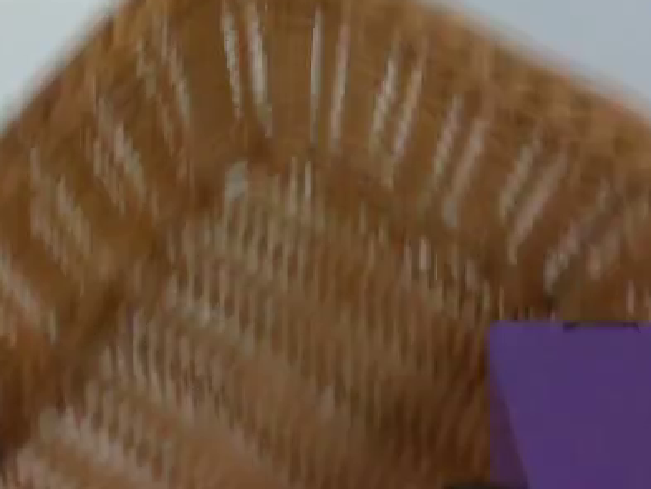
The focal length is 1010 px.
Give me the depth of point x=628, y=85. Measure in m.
0.55 metres
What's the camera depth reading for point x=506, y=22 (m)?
0.57 metres
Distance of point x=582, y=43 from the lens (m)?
0.55 metres
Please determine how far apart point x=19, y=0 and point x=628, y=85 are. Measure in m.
0.36 metres
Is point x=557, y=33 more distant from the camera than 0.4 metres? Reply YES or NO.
YES
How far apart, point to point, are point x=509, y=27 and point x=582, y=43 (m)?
0.04 metres
